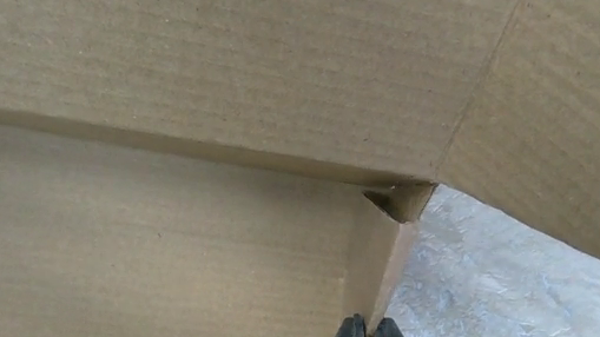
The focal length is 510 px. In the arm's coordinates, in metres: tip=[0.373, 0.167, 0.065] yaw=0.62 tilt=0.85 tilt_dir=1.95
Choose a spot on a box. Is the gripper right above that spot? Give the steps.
Box: at (178, 113)
Going straight down, the gripper lands at: (346, 300)
Gap right in the picture ≈ -0.050 m
Gap up in the picture ≈ 0.050 m
Picture right, in the arm's axes = (cos(yaw), sin(yaw)) = (cos(0.62), sin(0.62)) = (0.814, 0.581)
Picture up, in the arm's axes = (-sin(yaw), cos(yaw)) = (-0.581, 0.814)
Move = gap right × picture right + gap up × picture up = -0.050 × (0.814, 0.581) + 0.050 × (-0.581, 0.814) = (-0.070, 0.012) m
New position = tip + move = (0.373, 0.167) + (-0.070, 0.012) = (0.303, 0.179) m
Distance to move = √((-0.070)² + 0.012²) = 0.071 m
Lined up (within 0.02 m)? 0.071 ≥ 0.02, so no
